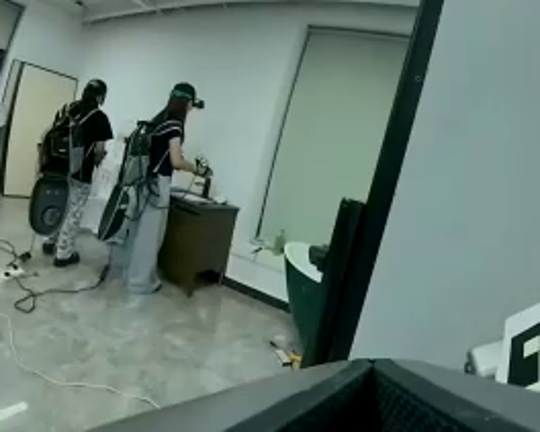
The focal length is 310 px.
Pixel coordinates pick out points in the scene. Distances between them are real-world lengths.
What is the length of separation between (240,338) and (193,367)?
1.602ft

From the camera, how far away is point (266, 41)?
293.3cm

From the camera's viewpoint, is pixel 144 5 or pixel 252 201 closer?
pixel 252 201

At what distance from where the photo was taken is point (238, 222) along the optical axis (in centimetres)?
312.3

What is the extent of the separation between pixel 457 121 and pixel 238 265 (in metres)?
2.935

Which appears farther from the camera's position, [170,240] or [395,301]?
[170,240]

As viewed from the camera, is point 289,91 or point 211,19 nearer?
point 289,91

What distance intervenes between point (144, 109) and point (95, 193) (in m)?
1.109

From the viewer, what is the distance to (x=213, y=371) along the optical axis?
1.808 meters

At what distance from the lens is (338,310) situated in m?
0.258

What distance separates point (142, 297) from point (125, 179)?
36.10 inches

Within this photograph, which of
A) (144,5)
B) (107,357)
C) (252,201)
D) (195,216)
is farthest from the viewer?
(144,5)

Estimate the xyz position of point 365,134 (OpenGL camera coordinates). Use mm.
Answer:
(803, 726, -2559)

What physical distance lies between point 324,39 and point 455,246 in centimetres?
303.7

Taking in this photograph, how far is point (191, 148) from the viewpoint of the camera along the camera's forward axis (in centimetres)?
336.3

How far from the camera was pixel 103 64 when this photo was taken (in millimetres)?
4154

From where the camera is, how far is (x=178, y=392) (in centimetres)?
157.7

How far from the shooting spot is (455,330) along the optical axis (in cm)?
21.8

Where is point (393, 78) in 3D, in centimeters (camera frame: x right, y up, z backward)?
(102.2, 122.0, -240.6)

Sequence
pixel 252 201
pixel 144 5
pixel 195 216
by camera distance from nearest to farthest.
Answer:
pixel 195 216
pixel 252 201
pixel 144 5

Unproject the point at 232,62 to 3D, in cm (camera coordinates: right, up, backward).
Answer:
(-45.1, 157.8, -312.4)

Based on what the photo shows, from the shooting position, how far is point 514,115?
191 millimetres

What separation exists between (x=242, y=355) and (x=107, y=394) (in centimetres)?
87.5
